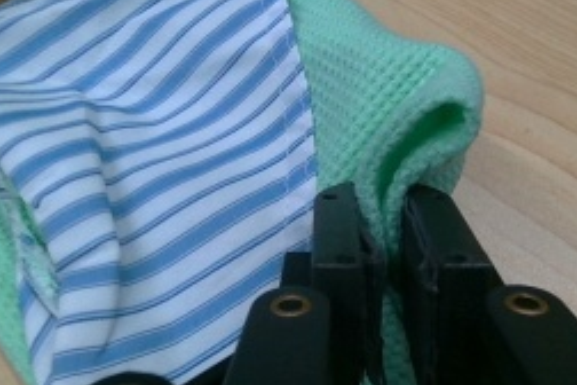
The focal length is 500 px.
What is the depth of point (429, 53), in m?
0.096
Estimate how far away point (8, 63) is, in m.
0.131
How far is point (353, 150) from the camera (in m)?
0.098
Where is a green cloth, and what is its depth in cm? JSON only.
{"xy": [394, 83], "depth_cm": 9.6}
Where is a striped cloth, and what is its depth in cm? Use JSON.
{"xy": [111, 99], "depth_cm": 13.8}
